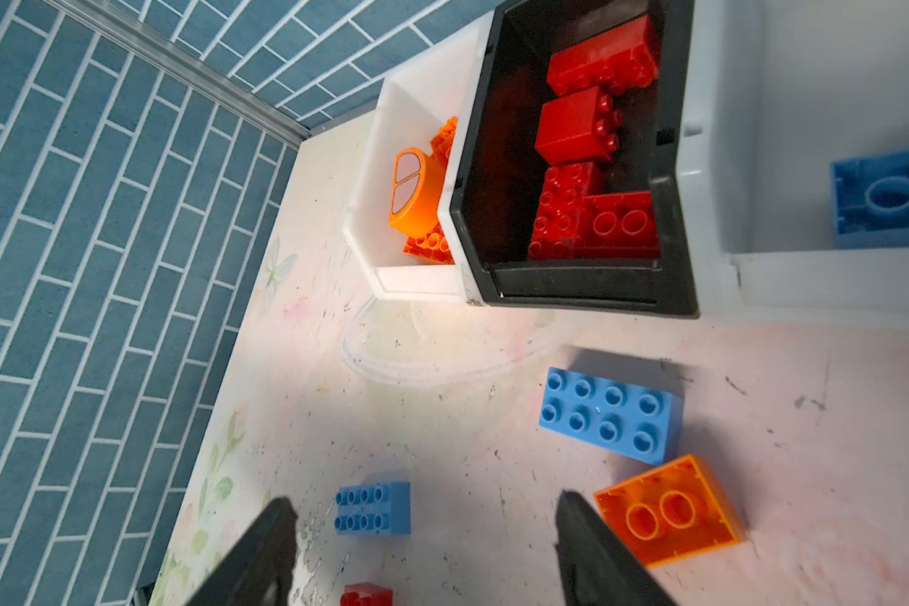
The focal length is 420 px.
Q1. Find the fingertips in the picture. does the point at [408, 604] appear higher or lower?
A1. lower

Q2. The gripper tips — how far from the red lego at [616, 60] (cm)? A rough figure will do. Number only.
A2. 27

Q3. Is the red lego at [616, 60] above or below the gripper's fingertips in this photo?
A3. above

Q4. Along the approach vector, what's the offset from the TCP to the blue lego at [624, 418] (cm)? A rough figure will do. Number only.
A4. 9

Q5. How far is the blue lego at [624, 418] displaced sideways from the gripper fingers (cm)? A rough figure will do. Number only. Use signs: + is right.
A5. 10

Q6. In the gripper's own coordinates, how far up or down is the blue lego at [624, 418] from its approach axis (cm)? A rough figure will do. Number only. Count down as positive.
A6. 6

